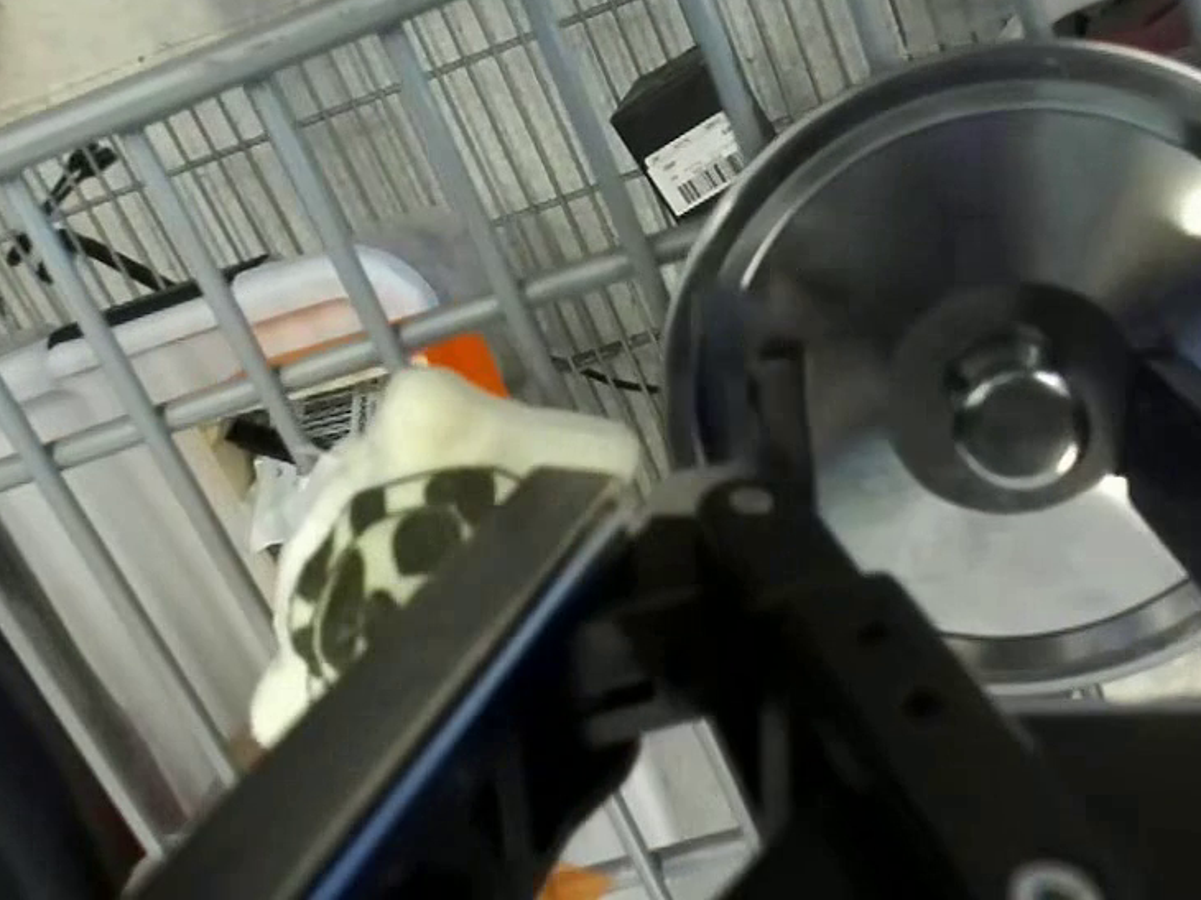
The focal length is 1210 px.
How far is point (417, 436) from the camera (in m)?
0.16
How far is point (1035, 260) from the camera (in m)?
0.16
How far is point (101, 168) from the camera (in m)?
0.94
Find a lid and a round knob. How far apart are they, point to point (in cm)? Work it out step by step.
Lid: at (1043, 194), depth ≈ 16.1 cm
Round knob: at (1014, 400), depth ≈ 16.1 cm
Offset in the image plane ≈ 2.8 cm
Depth offset = 16.1 − 16.1 = 0.0 cm
Total distance = √(offset in the image plane² + depth offset²) = √(2.8² + 0.0²) = 2.8 cm
